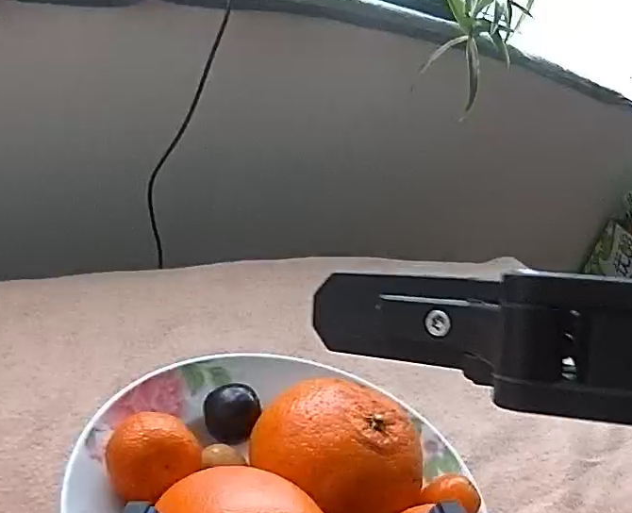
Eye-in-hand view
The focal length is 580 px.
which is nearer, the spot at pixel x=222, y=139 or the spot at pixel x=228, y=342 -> spot at pixel x=228, y=342
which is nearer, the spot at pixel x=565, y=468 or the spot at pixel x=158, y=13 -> spot at pixel x=565, y=468
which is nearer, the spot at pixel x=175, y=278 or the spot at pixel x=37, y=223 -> spot at pixel x=175, y=278
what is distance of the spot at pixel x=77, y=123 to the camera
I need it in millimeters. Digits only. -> 436
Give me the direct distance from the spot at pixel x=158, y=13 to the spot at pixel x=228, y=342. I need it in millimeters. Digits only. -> 274
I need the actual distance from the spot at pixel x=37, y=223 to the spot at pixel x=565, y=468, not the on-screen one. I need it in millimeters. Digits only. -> 447
